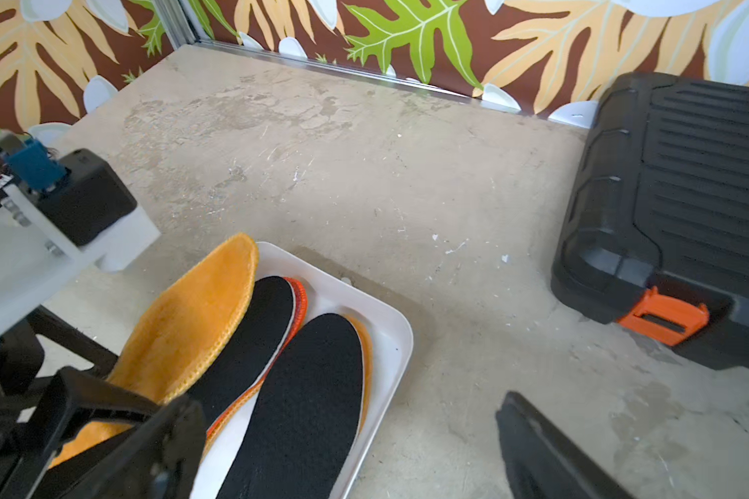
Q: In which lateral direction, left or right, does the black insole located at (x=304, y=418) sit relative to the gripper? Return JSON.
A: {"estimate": "left"}
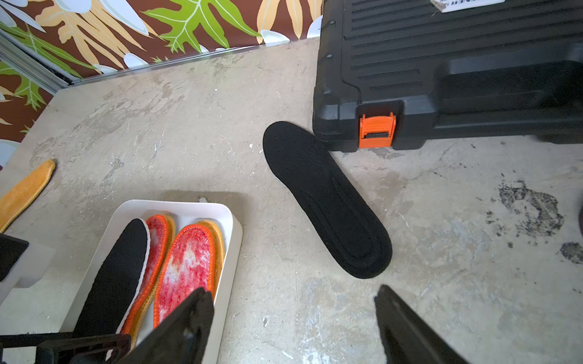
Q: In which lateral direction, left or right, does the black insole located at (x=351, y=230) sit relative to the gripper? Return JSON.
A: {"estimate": "right"}
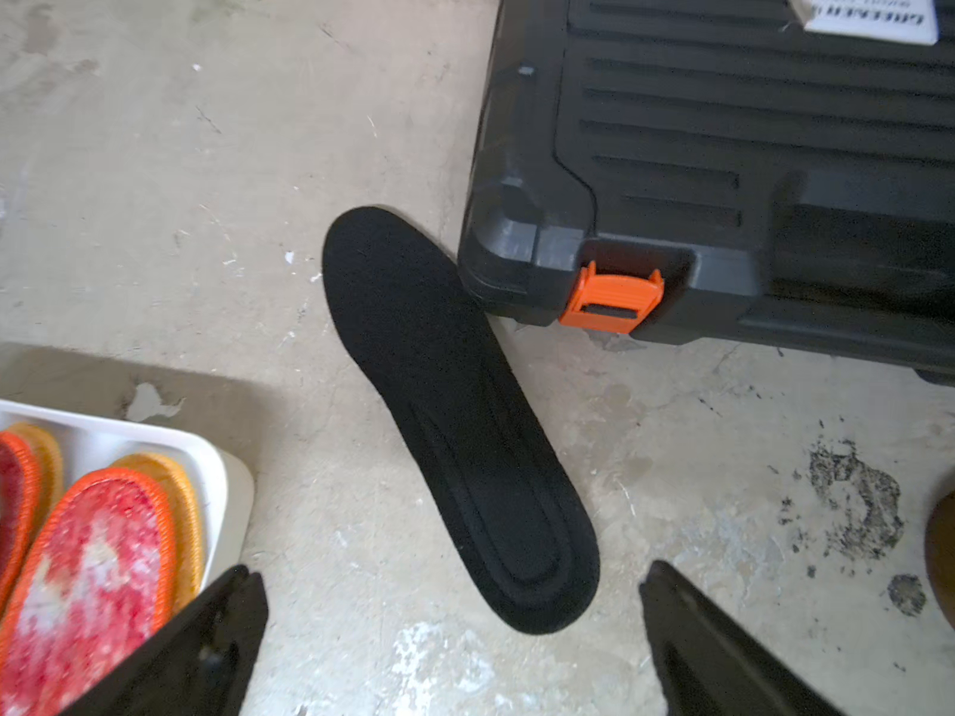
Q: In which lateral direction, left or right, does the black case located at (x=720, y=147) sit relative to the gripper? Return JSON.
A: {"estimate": "right"}
